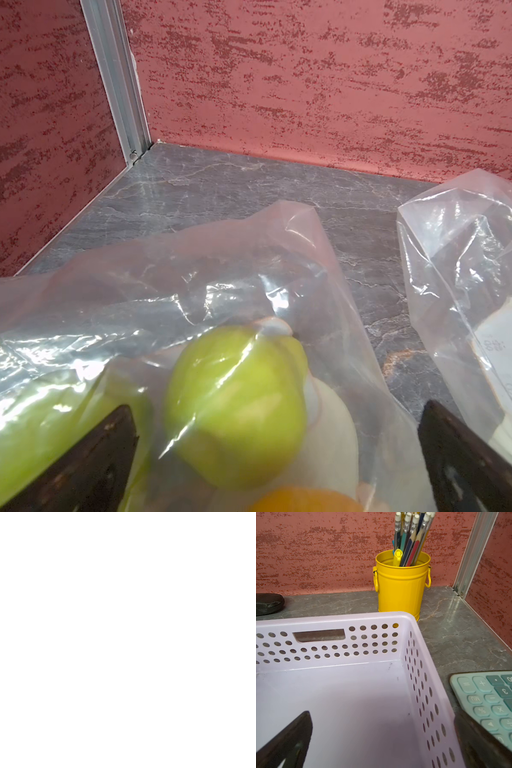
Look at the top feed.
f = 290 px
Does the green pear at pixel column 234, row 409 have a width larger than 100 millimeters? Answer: no
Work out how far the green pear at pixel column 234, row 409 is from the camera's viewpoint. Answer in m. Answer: The camera is 0.128 meters from the green pear at pixel column 234, row 409.
